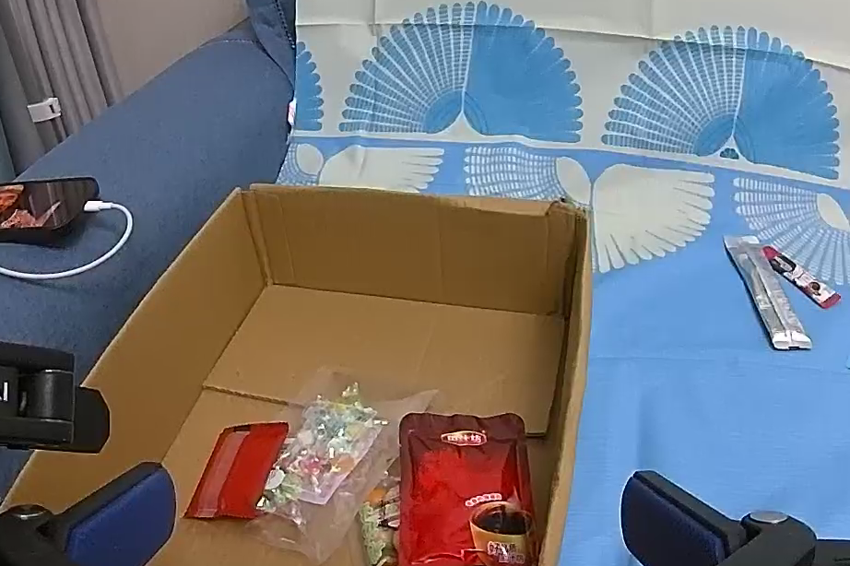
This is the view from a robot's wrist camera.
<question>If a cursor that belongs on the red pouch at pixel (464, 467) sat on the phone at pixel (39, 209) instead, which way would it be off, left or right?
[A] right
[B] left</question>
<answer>[B]</answer>
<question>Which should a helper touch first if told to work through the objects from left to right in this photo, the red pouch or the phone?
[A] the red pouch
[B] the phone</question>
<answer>[B]</answer>
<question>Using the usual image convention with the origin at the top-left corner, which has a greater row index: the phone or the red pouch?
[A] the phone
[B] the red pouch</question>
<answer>[B]</answer>
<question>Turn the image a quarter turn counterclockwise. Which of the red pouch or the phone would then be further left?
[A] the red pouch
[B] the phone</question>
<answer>[B]</answer>
